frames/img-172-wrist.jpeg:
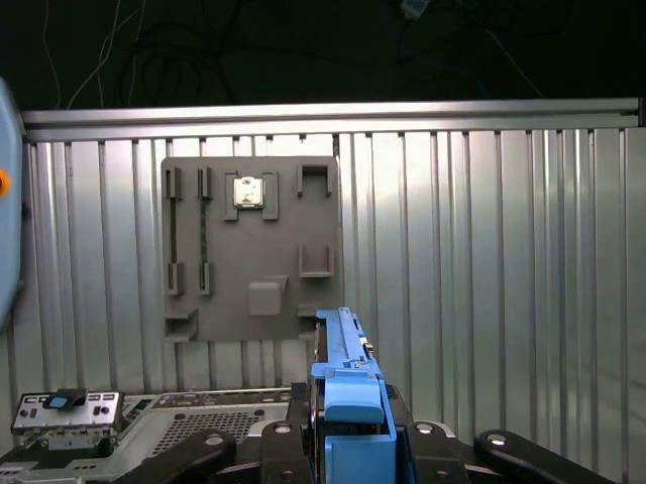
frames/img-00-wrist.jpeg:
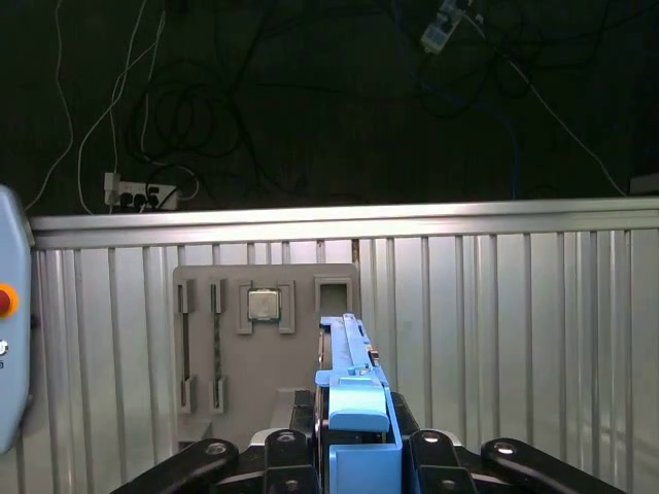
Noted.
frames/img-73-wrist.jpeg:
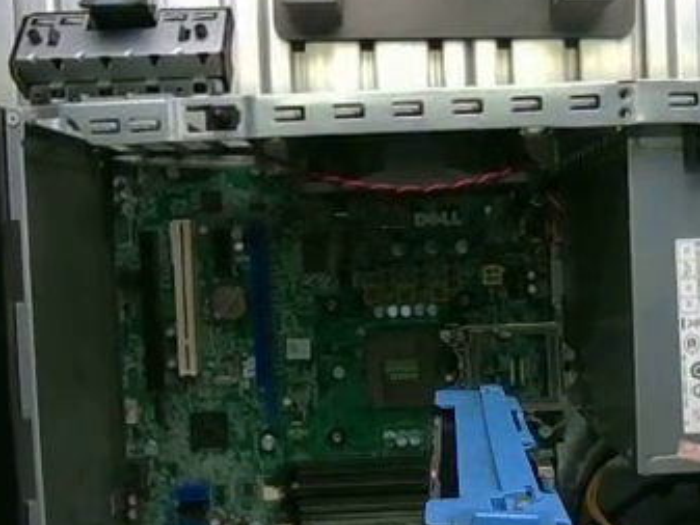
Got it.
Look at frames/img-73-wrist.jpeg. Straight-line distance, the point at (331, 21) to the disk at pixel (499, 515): 37.5 centimetres.
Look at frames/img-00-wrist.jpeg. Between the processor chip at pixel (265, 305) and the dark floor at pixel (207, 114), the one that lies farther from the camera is the dark floor.
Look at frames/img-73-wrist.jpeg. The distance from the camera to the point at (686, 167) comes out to 31.1 centimetres.
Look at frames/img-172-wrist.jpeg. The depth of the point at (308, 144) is 47.8 centimetres.
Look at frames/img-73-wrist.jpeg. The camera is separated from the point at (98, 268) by 43.9 centimetres.
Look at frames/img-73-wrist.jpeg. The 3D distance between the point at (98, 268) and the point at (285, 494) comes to 15.9 centimetres.
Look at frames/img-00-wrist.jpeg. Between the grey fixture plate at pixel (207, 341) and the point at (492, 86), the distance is 124.1 centimetres.
